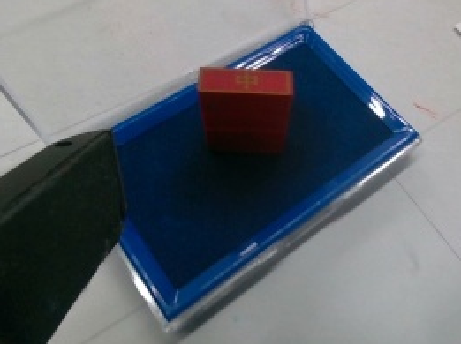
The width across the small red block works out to 31 mm.
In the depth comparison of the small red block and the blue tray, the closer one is the small red block.
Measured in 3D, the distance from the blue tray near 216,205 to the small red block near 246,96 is 50 mm.
